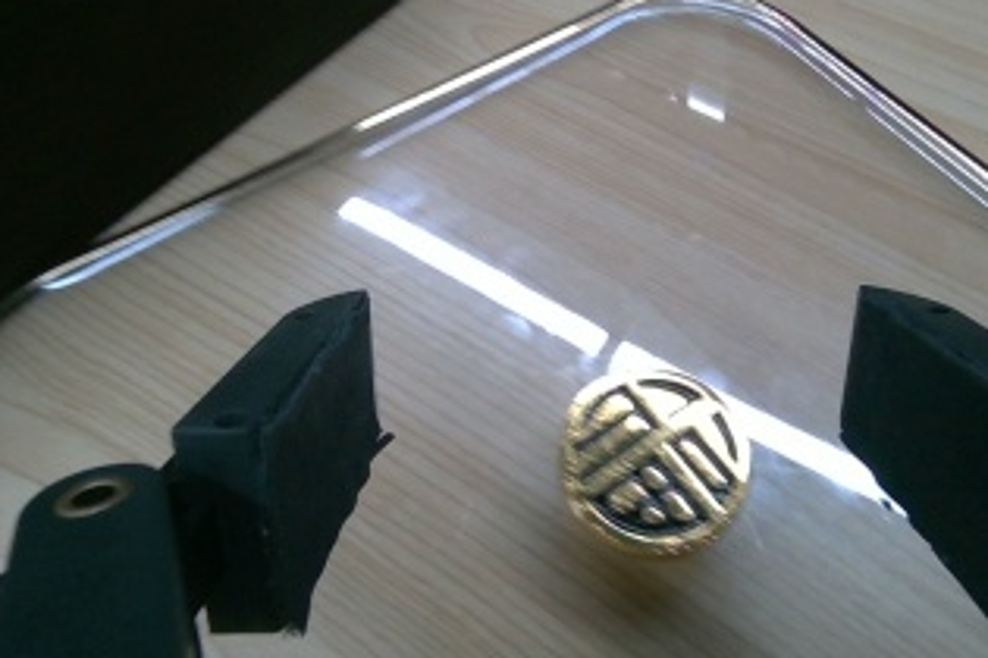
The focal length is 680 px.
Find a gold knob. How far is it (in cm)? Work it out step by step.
Pixel: (657, 446)
Edge pixels: (563, 462), (748, 462)
Size in the image = 748 − 563 = 185 px
Physical size ≈ 3.2 cm
Depth = focal length × physical size / size in the image = 680 × 3.2 / 185 = 11.8 cm
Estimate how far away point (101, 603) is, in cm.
4.9
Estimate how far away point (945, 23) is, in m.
0.219
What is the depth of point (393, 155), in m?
0.191
